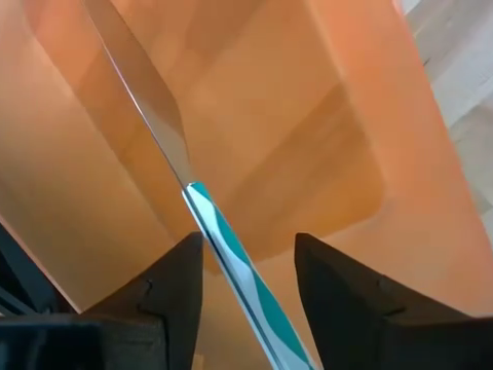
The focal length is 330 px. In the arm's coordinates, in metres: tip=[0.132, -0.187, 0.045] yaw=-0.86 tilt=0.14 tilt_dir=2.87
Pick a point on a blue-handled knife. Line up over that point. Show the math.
Blue-handled knife: at (232, 258)
Spot straight below the gripper: (250, 246)
Error right in the picture ≈ -0.006 m
Error up in the picture ≈ -0.002 m
Picture right, in the arm's axes = (cos(yaw), sin(yaw)) = (cos(-0.86), sin(-0.86)) = (0.652, -0.758)
Picture up, in the arm's axes = (-sin(yaw), cos(yaw)) = (0.758, 0.652)
Move = error right × picture right + error up × picture up = -0.006 × (0.652, -0.758) + (-0.002) × (0.758, 0.652) = (-0.005, 0.003) m
Goal = tip + move = (0.132, -0.187) + (-0.005, 0.003) = (0.127, -0.184) m
Distance to move = √((-0.005)² + 0.003²) = 0.006 m
Lined up before moving (within 0.02 m)? 0.006 < 0.02, so yes
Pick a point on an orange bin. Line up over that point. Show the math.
Orange bin: at (299, 123)
Spot straight below the gripper: (250, 246)
Error right in the picture ≈ 0.018 m
Error up in the picture ≈ 0.028 m
Picture right, in the arm's axes = (cos(yaw), sin(yaw)) = (cos(-0.86), sin(-0.86)) = (0.652, -0.758)
Picture up, in the arm's axes = (-sin(yaw), cos(yaw)) = (0.758, 0.652)
Move = error right × picture right + error up × picture up = 0.018 × (0.652, -0.758) + 0.028 × (0.758, 0.652) = (0.033, 0.005) m
Goal = tip + move = (0.132, -0.187) + (0.033, 0.005) = (0.165, -0.182) m
Distance to move = √(0.033² + 0.005²) = 0.033 m
Lined up before moving (within 0.02 m)? 0.033 ≥ 0.02, so no
